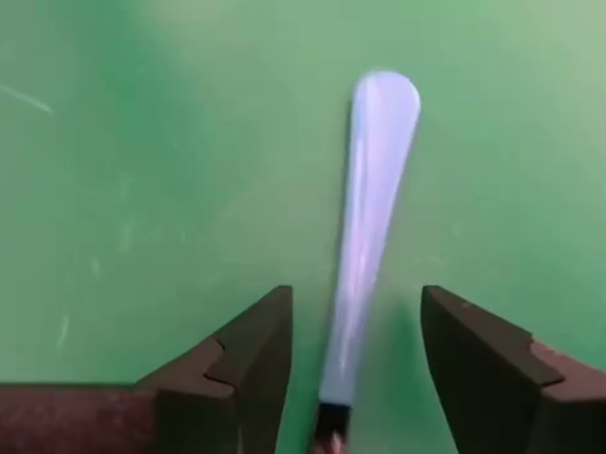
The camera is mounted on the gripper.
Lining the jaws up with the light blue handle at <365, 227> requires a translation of 0.1 in to the right and 0.5 in up.
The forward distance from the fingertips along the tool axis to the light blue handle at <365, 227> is 0.8 in.
